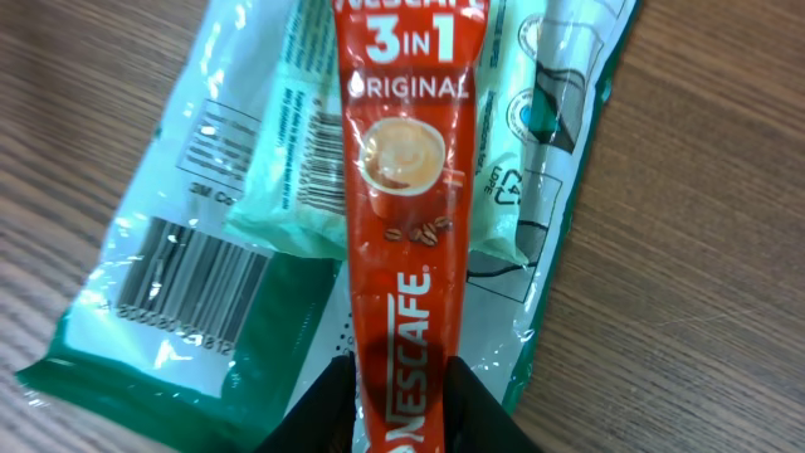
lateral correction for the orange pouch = right by 0.2 cm
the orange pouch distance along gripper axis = 1.7 cm
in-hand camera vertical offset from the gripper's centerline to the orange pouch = up by 7.1 cm
